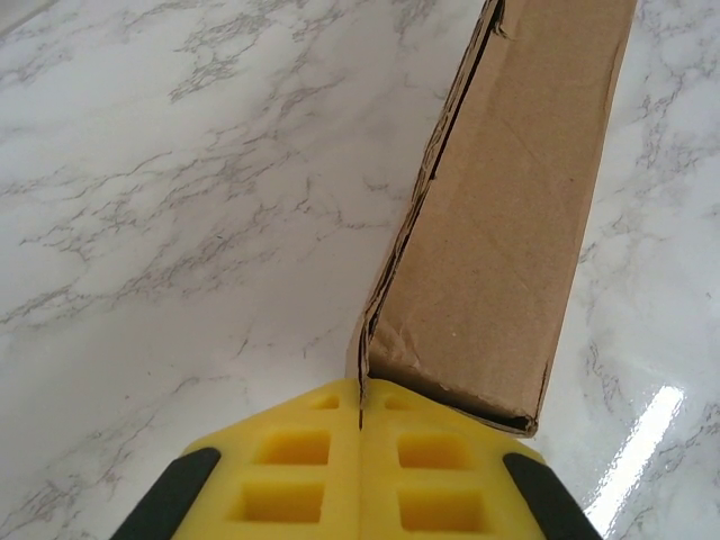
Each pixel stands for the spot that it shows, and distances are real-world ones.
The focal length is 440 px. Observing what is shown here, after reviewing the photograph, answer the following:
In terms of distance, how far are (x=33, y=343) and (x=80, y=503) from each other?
4.16 inches

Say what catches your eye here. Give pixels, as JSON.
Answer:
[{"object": "box", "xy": [506, 224]}]

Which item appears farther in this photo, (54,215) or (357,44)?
(357,44)

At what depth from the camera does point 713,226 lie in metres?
0.310

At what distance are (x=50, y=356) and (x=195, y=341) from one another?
0.093m

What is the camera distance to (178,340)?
0.928 ft

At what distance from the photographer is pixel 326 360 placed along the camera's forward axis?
27.8cm

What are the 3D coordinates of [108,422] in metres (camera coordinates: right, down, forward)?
(-0.151, 0.094, 0.264)

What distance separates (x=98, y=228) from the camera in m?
0.313

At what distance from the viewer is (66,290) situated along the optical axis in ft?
0.970

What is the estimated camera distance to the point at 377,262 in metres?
0.302

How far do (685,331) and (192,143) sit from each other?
372 mm

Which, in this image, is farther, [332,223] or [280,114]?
[280,114]

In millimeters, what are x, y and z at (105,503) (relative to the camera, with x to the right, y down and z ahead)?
(-144, 134, 248)

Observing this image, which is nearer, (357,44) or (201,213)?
(201,213)

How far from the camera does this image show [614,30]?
165 millimetres

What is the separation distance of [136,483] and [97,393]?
61mm

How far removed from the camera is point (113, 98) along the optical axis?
357mm
